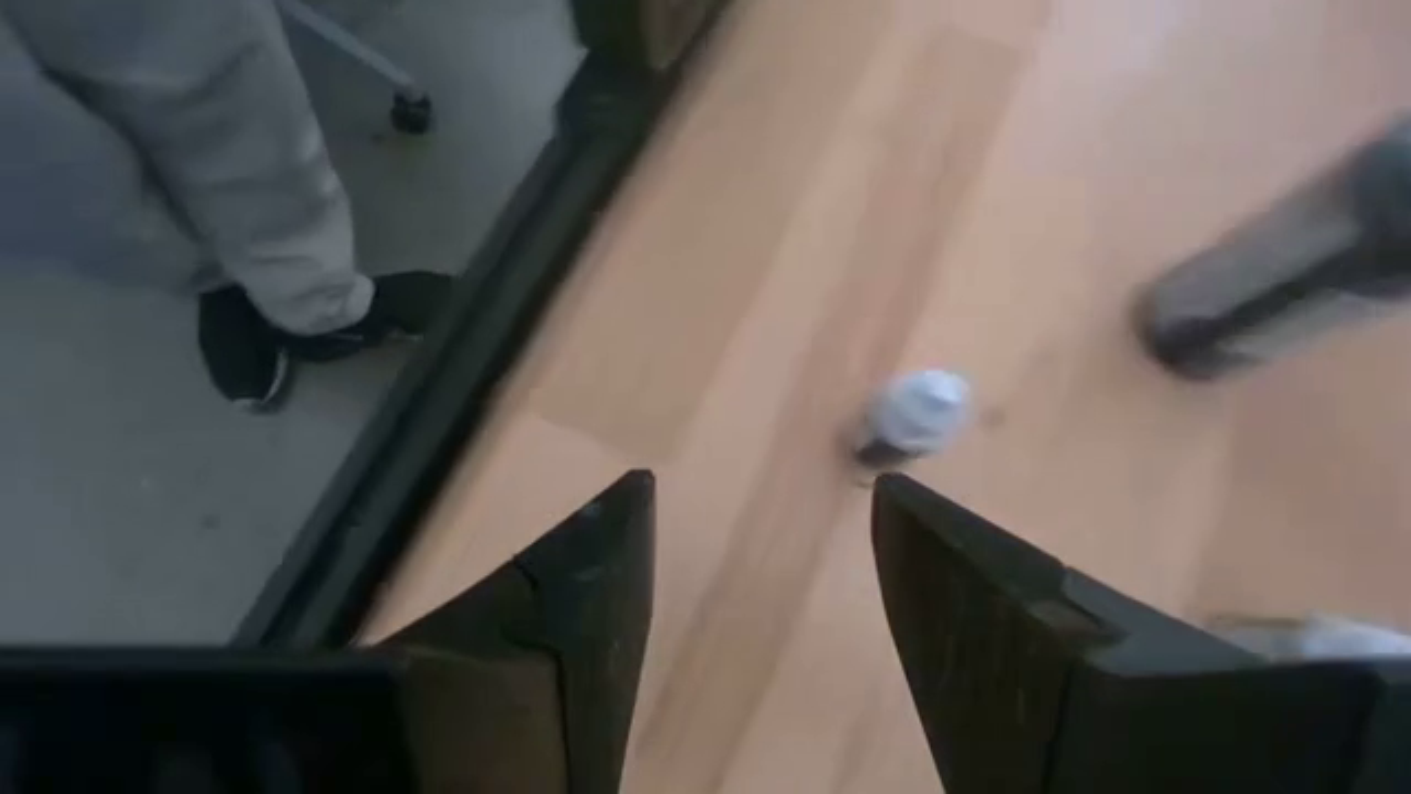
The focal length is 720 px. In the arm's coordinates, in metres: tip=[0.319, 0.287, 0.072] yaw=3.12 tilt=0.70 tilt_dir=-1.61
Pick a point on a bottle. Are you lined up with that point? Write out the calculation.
Bottle: at (1306, 272)
Where the gripper would land if lowered straight down: (739, 570)
Error right in the image ≈ 0.125 m
Error up in the image ≈ 0.061 m
Image right, in the arm's axes = (cos(yaw), sin(yaw)) = (cos(3.12), sin(3.12)) = (-1.000, 0.022)
Image up, in the arm's axes = (-sin(yaw), cos(yaw)) = (-0.022, -1.000)
Move = error right × image right + error up × image up = 0.125 × (-1.000, 0.022) + 0.061 × (-0.022, -1.000) = (-0.126, -0.058) m
New position = tip + move = (0.319, 0.287) + (-0.126, -0.058) = (0.193, 0.229) m
Length of the move = √((-0.126)² + (-0.058)²) = 0.139 m
Lined up (within 0.02 m)? 0.139 ≥ 0.02, so no
